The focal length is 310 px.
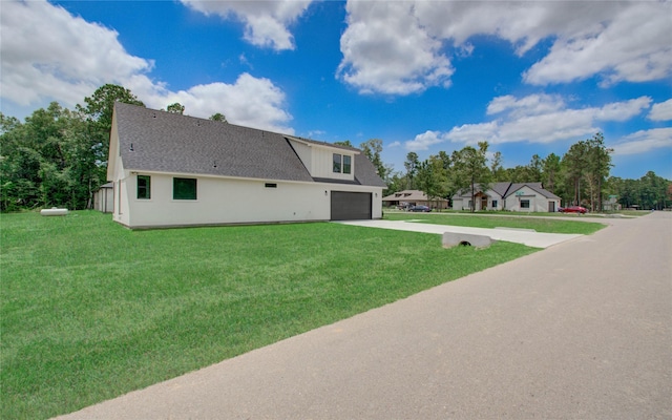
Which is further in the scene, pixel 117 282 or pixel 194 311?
pixel 117 282

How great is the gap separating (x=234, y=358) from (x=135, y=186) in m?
12.9

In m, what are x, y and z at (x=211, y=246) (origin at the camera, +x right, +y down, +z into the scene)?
(-3.73, 1.09, 9.22)

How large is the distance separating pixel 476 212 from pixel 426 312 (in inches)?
1728

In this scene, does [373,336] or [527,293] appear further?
[527,293]

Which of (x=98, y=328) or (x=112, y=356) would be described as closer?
(x=112, y=356)

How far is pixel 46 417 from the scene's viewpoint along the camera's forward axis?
2.28m

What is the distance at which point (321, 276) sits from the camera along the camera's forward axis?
19.7ft

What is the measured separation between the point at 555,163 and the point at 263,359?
7636 cm

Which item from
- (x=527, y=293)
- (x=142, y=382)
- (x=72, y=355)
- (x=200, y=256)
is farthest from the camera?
(x=200, y=256)

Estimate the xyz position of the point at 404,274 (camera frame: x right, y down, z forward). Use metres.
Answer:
(1.40, 1.32, 6.27)

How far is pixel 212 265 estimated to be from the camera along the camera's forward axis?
682cm

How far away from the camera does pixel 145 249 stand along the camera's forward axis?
8.54 m

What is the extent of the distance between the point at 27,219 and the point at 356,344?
70.9ft

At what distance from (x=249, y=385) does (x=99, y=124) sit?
1511 inches

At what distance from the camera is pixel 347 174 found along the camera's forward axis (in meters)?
21.6

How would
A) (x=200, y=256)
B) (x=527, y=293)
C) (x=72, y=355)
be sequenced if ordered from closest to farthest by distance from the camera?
(x=72, y=355) < (x=527, y=293) < (x=200, y=256)

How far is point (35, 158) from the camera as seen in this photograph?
103 feet

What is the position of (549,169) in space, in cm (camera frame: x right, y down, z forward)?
(4376, -828, 6297)

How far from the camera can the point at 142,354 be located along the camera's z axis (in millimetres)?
3127

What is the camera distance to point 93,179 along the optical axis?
107ft

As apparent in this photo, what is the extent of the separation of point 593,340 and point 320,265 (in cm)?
480

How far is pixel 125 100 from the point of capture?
31.8 meters
